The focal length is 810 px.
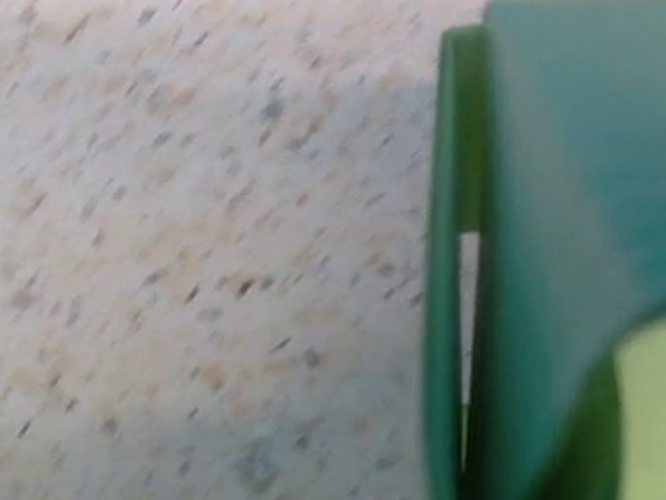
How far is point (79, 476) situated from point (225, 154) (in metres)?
0.065

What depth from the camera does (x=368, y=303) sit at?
14.5 centimetres

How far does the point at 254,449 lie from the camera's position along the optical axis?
5.34 inches

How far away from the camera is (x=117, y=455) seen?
0.138 m

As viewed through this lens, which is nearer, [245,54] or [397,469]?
[397,469]

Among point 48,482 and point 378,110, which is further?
point 378,110

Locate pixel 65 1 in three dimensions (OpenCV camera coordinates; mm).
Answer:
(-58, -54, 188)

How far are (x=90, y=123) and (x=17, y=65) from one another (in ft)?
0.077

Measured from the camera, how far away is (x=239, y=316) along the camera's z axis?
14.7 centimetres

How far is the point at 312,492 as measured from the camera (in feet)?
0.430

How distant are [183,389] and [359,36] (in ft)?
0.271

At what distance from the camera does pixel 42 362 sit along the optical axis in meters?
0.148

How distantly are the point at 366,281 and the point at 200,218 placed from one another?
0.113 feet

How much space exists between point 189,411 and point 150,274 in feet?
0.091

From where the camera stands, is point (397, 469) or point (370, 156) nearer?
point (397, 469)

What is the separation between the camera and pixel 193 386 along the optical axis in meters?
0.142

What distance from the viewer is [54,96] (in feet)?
0.576

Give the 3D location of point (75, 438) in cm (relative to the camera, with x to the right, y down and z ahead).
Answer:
(-4.2, 3.1, 14.1)

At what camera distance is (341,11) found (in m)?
0.179

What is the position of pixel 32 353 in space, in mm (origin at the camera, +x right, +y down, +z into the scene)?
(-52, 18, 149)
